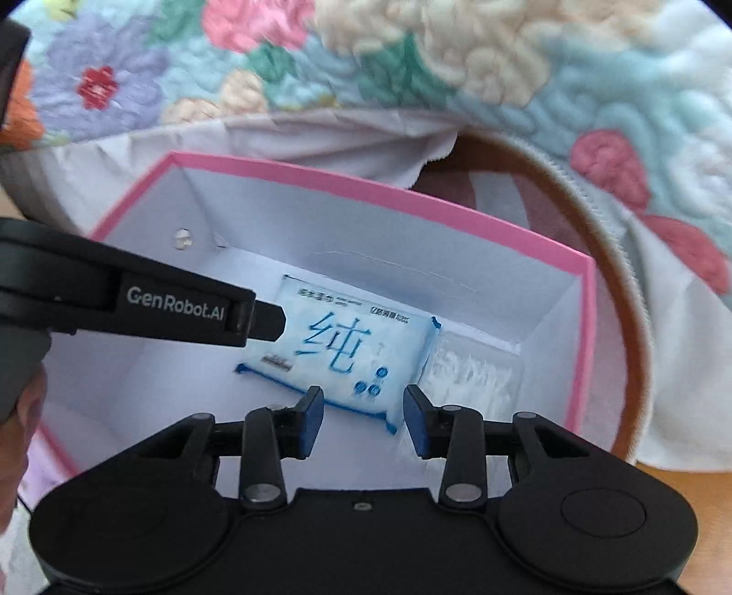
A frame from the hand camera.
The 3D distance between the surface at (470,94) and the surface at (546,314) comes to 132 millimetres.
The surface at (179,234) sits 250 millimetres from the camera.
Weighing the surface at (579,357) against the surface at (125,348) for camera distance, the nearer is the surface at (579,357).
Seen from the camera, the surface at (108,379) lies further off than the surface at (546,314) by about 28 millimetres.
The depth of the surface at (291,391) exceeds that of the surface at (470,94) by 87 millimetres.
